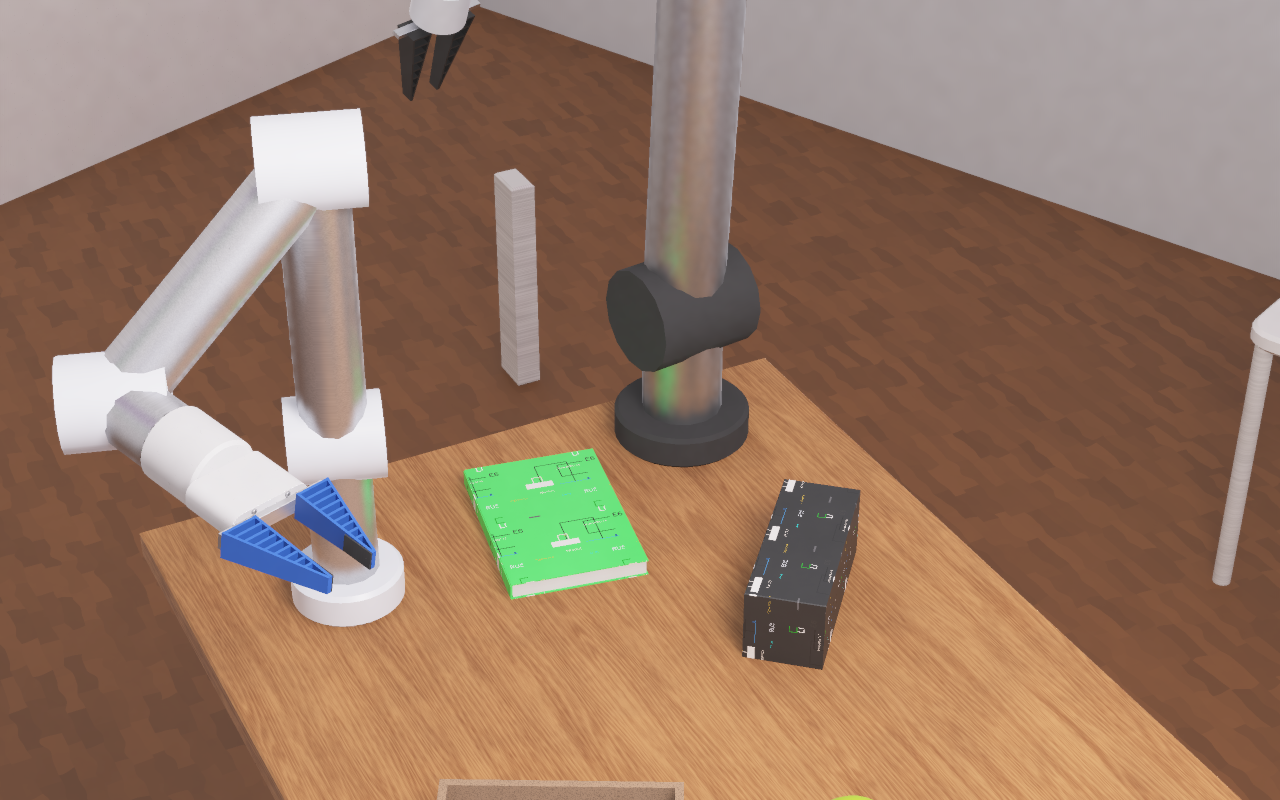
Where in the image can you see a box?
[801,574]

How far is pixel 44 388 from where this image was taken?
3.828 metres

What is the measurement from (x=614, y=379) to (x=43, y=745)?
1.257m

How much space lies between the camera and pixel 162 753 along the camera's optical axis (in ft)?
9.924

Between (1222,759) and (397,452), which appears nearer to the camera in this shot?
(1222,759)

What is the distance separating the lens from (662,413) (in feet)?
7.220

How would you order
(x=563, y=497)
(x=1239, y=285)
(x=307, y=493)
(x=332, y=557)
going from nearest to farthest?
1. (x=307, y=493)
2. (x=332, y=557)
3. (x=563, y=497)
4. (x=1239, y=285)

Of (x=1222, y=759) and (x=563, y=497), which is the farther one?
(x=1222, y=759)

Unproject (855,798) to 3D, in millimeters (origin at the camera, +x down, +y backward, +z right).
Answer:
(314, -1689, 170)

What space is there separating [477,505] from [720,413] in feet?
0.918

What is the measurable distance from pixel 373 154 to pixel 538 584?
2731mm

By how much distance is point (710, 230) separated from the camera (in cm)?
207.8

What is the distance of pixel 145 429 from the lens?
5.516ft

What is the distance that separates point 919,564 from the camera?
6.763ft

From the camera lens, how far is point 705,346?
2147mm

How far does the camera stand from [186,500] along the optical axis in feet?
5.419

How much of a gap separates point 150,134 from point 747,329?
2.804 metres

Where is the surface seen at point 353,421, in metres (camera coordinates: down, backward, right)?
(0.019, -1.883, -0.252)
